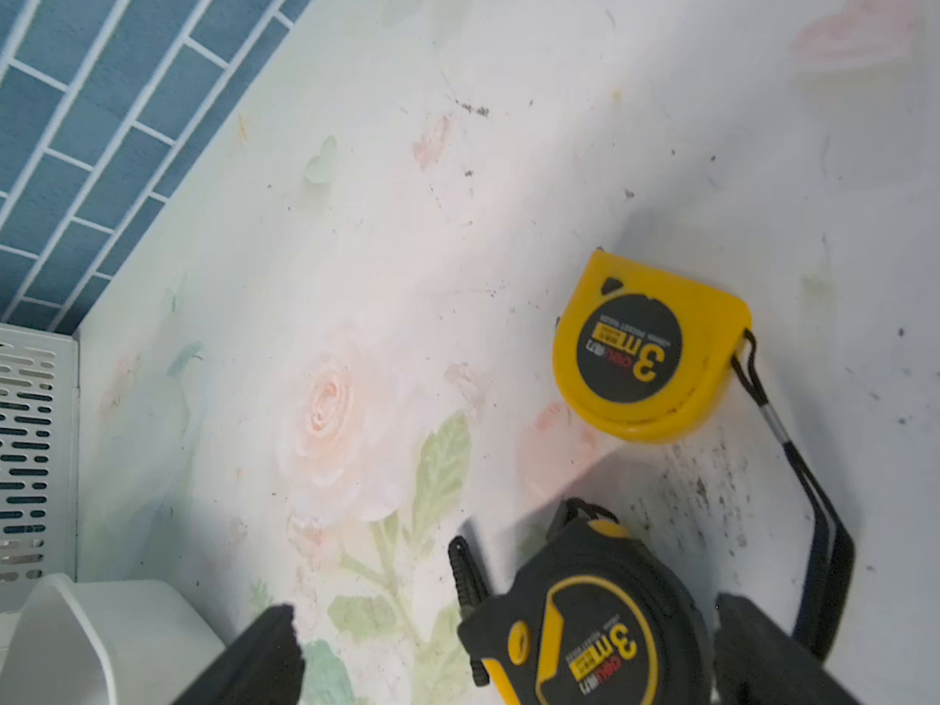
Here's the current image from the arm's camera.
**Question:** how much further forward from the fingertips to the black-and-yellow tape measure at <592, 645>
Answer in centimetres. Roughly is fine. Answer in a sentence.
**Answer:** The gripper's remaining advance to be level with the black-and-yellow tape measure at <592, 645> is 3 cm.

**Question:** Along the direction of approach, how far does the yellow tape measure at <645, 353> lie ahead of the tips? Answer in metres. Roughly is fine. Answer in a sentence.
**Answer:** The axial distance from the jaws to the yellow tape measure at <645, 353> is 0.08 m.

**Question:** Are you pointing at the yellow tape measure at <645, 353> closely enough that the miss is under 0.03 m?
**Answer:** no

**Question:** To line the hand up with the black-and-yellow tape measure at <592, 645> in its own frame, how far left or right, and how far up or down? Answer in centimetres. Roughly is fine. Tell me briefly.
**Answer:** Move the gripper 3 cm right and 5 cm down.

